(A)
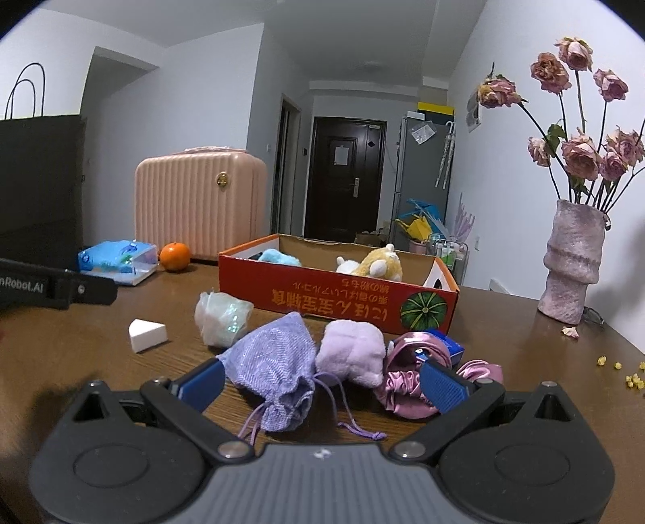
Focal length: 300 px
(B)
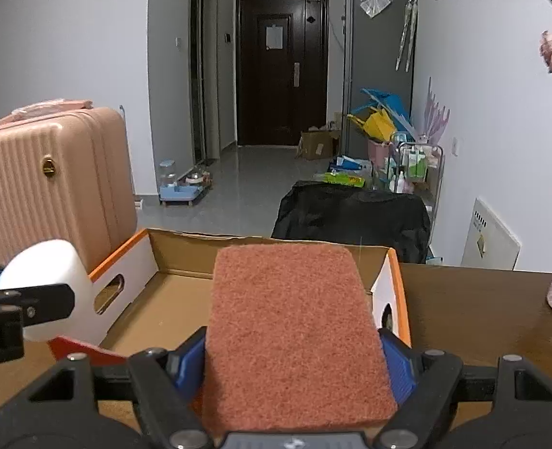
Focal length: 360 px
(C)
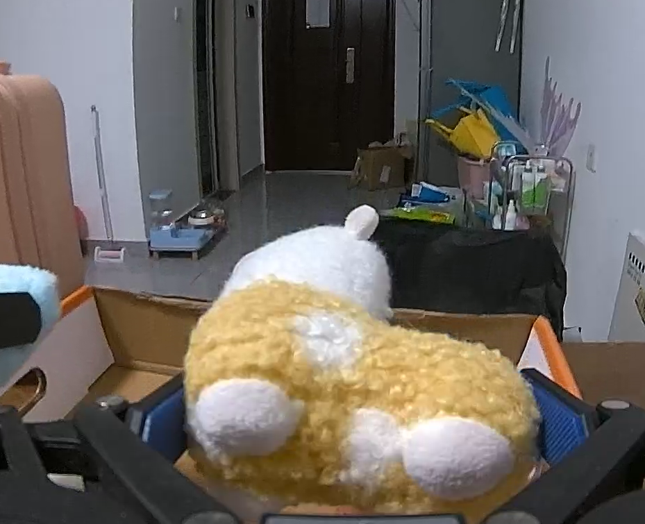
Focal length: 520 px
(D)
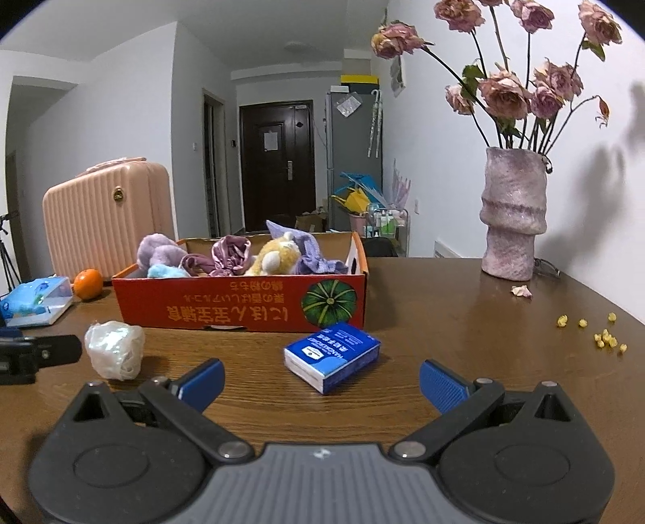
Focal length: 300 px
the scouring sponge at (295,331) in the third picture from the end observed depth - 12 centimeters
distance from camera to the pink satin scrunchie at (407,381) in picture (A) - 22 centimeters
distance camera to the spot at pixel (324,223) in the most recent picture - 421 centimeters
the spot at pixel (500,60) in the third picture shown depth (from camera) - 250 centimeters
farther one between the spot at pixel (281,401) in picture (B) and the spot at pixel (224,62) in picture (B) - the spot at pixel (224,62) in picture (B)
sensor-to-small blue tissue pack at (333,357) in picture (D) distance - 25 centimeters
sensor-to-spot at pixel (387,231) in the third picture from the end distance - 111 centimeters
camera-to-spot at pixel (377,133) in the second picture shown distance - 238 centimeters
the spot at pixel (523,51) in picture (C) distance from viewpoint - 240 centimeters
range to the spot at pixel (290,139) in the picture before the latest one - 461 centimeters
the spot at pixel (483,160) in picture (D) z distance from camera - 89 centimeters
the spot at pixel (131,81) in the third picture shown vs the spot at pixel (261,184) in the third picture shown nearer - the spot at pixel (131,81) in the third picture shown
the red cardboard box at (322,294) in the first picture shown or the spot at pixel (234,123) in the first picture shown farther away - the spot at pixel (234,123) in the first picture shown
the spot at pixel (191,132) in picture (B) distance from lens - 338 centimeters
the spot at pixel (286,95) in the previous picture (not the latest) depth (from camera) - 447 centimeters
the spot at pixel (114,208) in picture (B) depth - 48 centimeters
